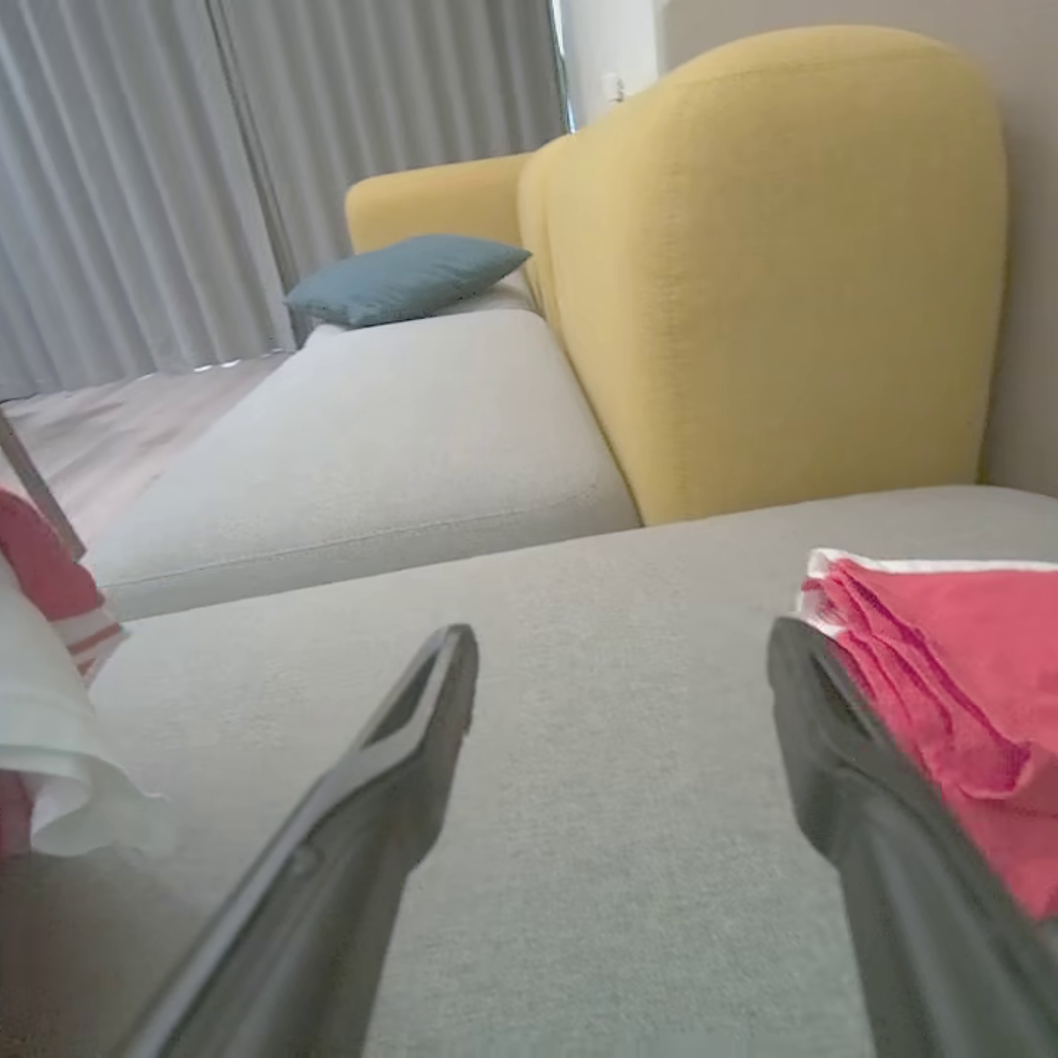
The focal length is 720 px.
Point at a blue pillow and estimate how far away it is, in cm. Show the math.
Pixel: (413, 276)
Edge pixels: (304, 312), (514, 246)
Apparent size = sqrt((514 - 304)**2 + (312 - 246)**2) = 220 px
True size ~ 53.5 cm
Depth = focal length * true size / apparent size = 720 * 53.5 / 220 = 175.1 cm
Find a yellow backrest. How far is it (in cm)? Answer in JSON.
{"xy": [766, 215], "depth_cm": 53.0}
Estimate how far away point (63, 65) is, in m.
2.94
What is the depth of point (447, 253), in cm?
173.8
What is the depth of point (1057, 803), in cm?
22.1
